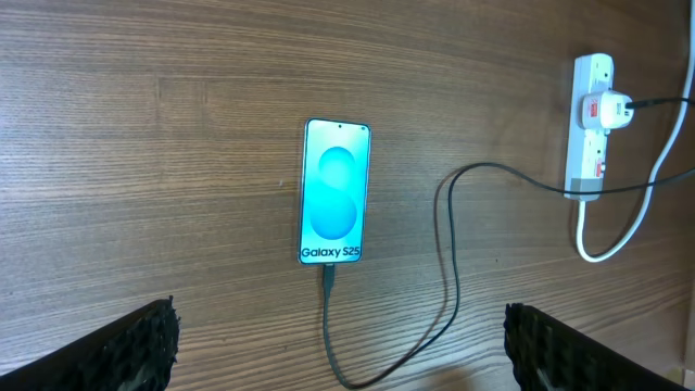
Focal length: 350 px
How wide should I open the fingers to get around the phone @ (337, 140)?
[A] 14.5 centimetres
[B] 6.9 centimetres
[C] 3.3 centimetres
B
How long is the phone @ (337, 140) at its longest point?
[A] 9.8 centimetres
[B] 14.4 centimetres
B
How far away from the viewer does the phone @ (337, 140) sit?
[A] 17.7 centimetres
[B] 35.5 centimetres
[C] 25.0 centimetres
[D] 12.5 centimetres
B
